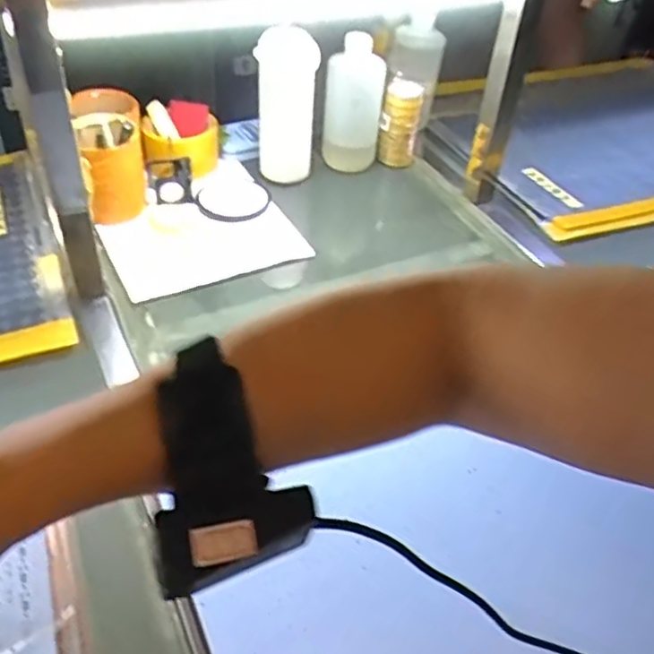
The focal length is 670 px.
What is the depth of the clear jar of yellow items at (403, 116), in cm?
90.6
